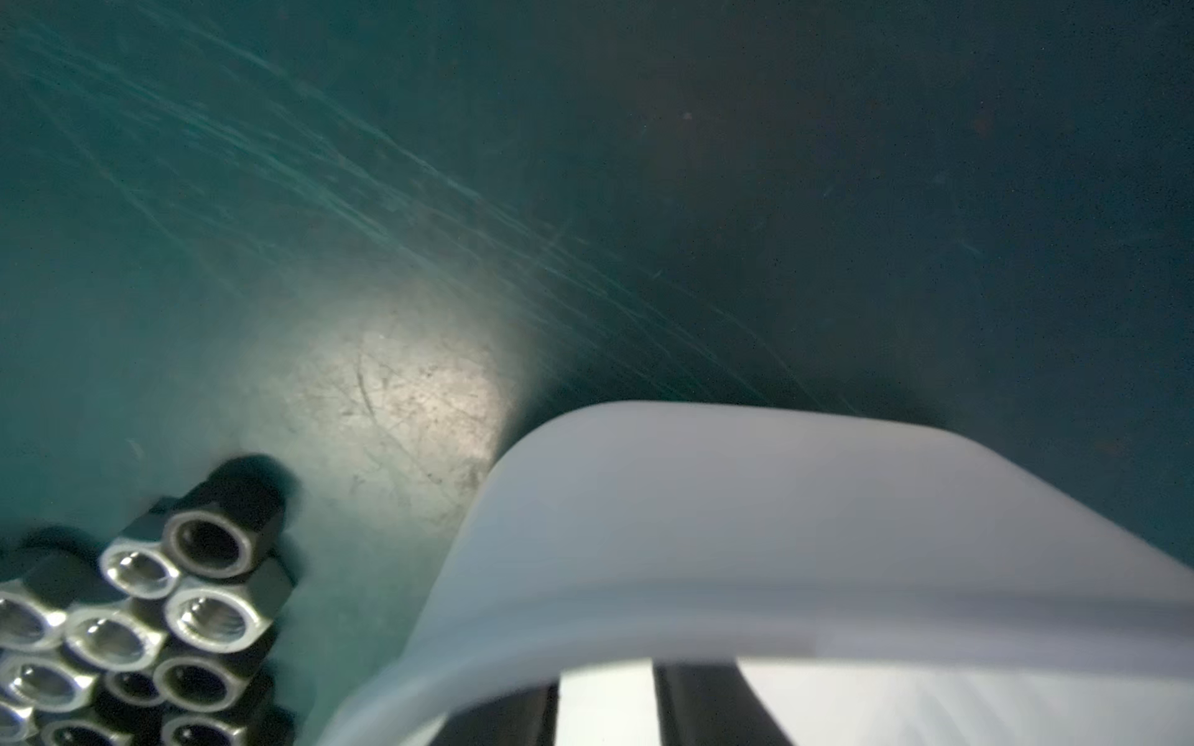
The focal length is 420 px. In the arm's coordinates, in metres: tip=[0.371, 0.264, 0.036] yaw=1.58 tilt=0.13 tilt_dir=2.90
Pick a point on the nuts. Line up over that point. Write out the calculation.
Nuts: pixel (129, 620)
Where the gripper would land: (594, 533)
Gap right in the image ≈ -0.122 m
Gap up in the image ≈ -0.018 m
Image right, in the arm's axes = (cos(yaw), sin(yaw)) = (cos(1.58), sin(1.58)) = (-0.009, 1.000)
Image up, in the arm's axes = (-sin(yaw), cos(yaw)) = (-1.000, -0.009)
Move = gap right · image right + gap up · image up = -0.122 · (-0.009, 1.000) + (-0.018) · (-1.000, -0.009) = (0.019, -0.122) m
Target = tip + move = (0.371, 0.264) + (0.019, -0.122) = (0.390, 0.142) m
Distance to move = √(0.019² + (-0.122)²) = 0.123 m
Lined up before moving (within 0.02 m)? 0.123 ≥ 0.02, so no
